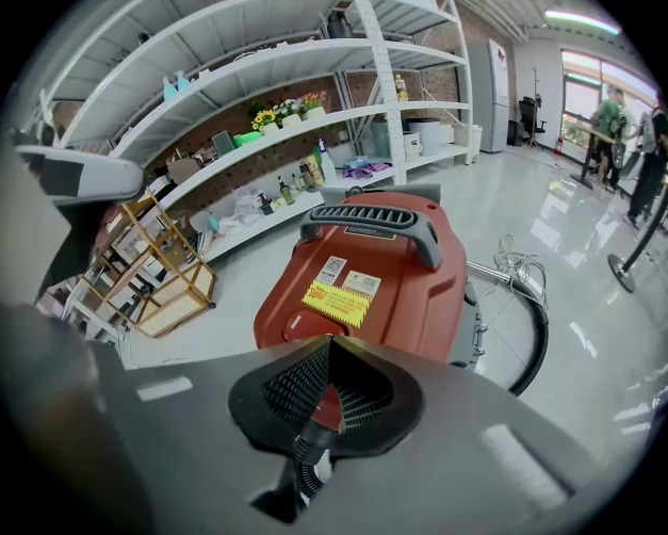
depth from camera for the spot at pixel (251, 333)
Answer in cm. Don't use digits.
Sixty-two centimetres
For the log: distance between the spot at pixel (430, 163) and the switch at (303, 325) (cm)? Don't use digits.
One hundred ninety-one centimetres
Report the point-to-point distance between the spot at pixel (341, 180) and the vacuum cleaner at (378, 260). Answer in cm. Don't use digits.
One hundred four centimetres
